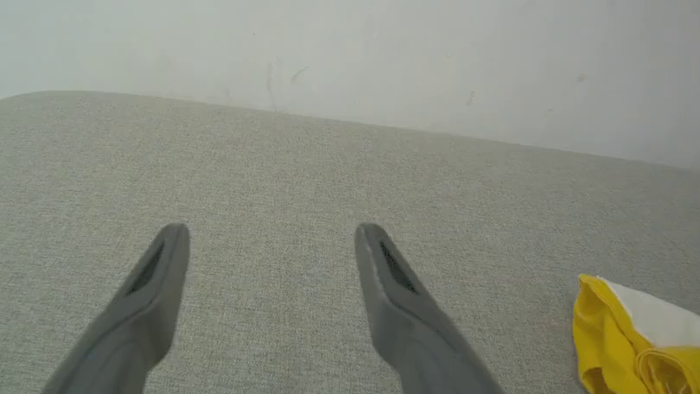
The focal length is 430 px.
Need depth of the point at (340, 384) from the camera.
roughly 0.200 m
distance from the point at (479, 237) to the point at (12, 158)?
roughly 0.354 m
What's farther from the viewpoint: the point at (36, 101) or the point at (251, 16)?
the point at (251, 16)
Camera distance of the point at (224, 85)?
roughly 0.564 m
